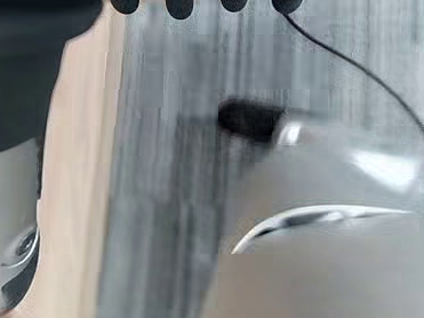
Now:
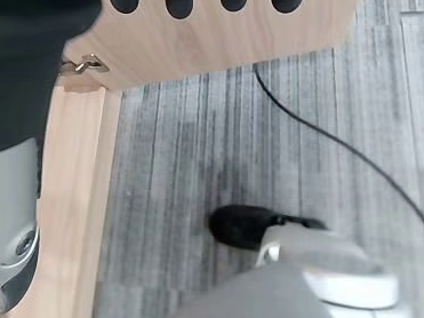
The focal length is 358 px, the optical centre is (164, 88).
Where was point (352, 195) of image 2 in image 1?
[362, 115]
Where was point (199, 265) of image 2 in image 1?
[209, 182]
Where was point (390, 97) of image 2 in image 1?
[409, 18]
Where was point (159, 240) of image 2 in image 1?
[169, 160]
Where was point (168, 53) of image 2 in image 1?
out of view
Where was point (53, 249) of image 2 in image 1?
[65, 169]
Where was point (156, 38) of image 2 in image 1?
out of view
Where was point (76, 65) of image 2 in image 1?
out of view
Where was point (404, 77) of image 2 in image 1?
out of view
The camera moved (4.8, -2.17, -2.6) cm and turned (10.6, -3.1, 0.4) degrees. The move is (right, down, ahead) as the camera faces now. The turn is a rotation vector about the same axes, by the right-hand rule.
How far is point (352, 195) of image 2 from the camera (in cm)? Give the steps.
Match in image 1: (362, 115)
Lens distortion: small
Without the rotation = (362, 115) rotated by (-10.6, 3.1, -0.4) degrees = (396, 184)
Disparity in x = 396 − 352 = 44 px
Pixels from centre = 396 − 164 = 232 px
Depth = (focal length × move right − pixels from centre × move ahead) ÷ disparity = (358 × 4.8 − 232 × (-2.6)) ÷ 44 = (1718.4 − (-603.2)) ÷ 44 = 2321.6 ÷ 44 = 52.8 cm
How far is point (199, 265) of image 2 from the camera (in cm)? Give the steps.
Match in image 1: (209, 182)
Lens distortion: small
Without the rotation = (209, 182) rotated by (-10.6, 3.1, -0.4) degrees = (234, 258)
Disparity in x = 234 − 199 = 35 px
Pixels from centre = 234 − 164 = 70 px
Depth = (focal length × move right − pixels from centre × move ahead) ÷ disparity = (358 × 4.8 − 70 × (-2.6)) ÷ 35 = (1718.4 − (-182)) ÷ 35 = 1900.4 ÷ 35 = 54.3 cm
